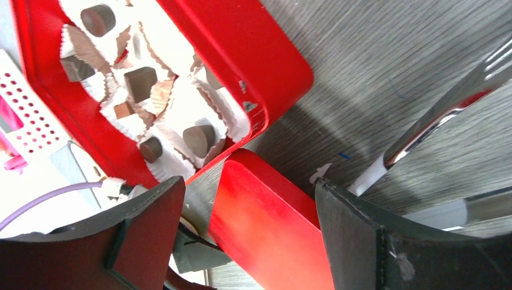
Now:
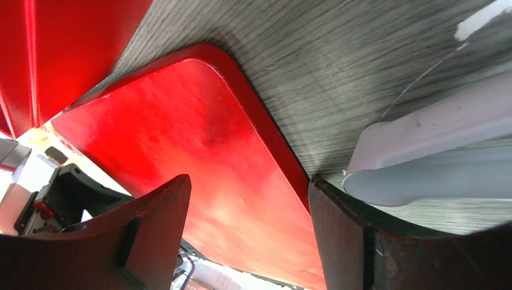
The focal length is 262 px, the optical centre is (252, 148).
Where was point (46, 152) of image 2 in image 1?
hidden
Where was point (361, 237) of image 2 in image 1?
on the gripper
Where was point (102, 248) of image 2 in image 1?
on the gripper
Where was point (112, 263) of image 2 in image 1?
on the gripper
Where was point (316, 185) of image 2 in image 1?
on the gripper
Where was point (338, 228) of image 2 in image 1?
on the gripper
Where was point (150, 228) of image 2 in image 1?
on the gripper
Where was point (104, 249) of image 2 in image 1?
on the gripper
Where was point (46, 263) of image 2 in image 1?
on the gripper
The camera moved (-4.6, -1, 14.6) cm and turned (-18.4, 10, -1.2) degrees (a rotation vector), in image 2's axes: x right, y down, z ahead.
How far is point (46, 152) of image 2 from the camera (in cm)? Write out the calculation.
Same point in image 1: hidden, so can't triangulate
Depth ≈ 42.2 cm
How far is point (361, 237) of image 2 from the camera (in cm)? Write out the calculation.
Same point in image 1: it moves with the camera, so can't triangulate
Depth ≈ 7.8 cm
